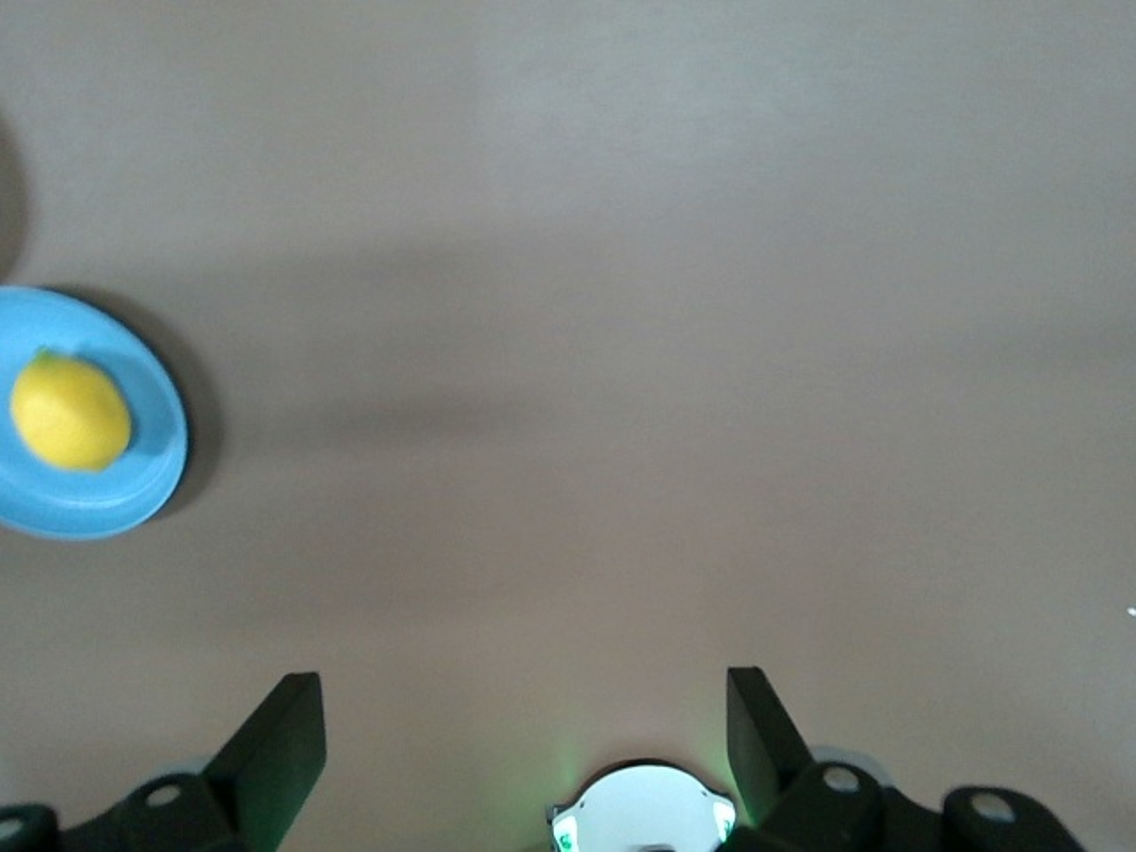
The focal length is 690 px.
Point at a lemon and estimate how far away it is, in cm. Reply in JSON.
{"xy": [68, 409], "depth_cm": 46.8}
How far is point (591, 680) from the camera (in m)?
0.649
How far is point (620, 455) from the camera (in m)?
0.563
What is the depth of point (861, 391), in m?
0.550
